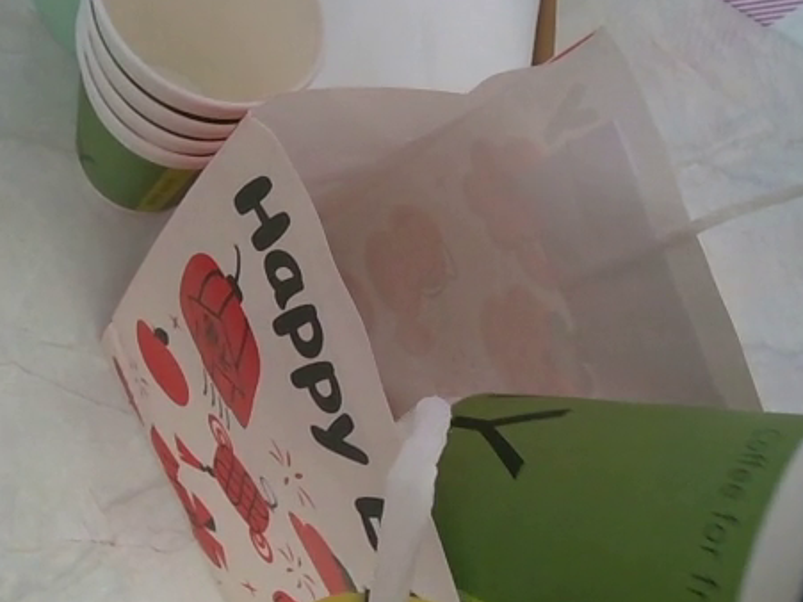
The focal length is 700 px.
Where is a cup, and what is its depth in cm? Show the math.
Position in the image: (212, 25)
Endpoints: (98, 31), (323, 31)
Span in the image = 323 - 98 = 225 px
True span ≈ 8.6 cm
Depth = focal length · true span / span in the image = 700 · 8.6 / 225 = 26.8 cm
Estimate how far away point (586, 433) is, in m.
0.143
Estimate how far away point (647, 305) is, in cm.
21.8
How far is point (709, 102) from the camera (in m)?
0.656
